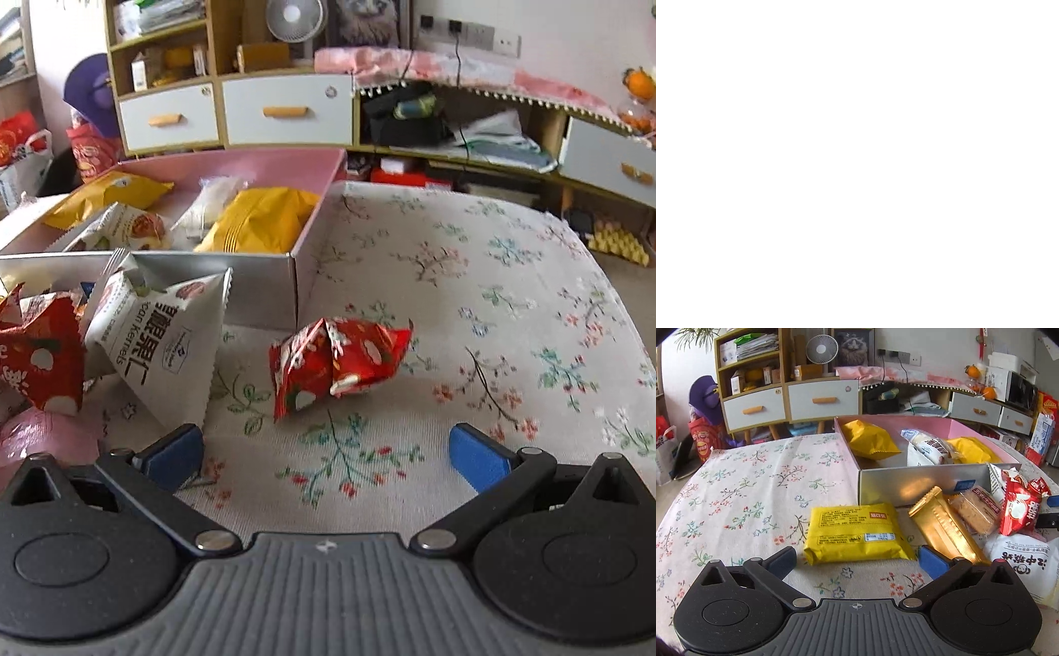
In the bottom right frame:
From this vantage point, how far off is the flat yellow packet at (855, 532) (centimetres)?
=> 14.2
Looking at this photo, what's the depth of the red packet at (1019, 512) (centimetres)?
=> 10.7
